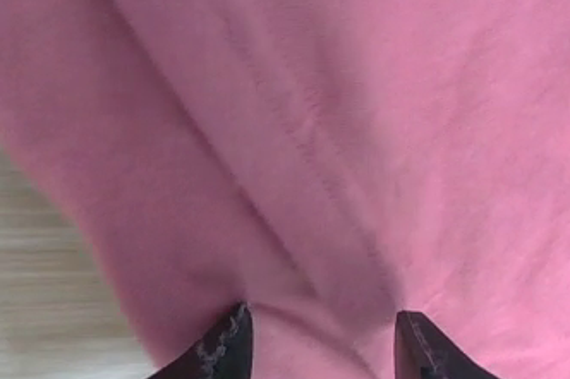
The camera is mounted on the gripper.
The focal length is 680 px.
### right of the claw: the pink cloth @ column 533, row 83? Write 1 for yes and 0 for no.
1

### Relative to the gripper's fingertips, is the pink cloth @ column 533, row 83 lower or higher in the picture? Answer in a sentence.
In the picture, the pink cloth @ column 533, row 83 appears higher than the gripper's fingertips.

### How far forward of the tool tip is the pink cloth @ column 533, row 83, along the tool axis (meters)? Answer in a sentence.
Counting only the direction the gripper points, the pink cloth @ column 533, row 83 is ahead of the jaw tips by 0.047 m.

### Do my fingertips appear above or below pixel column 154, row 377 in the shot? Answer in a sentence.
In the shot, the fingertips are above pixel column 154, row 377.

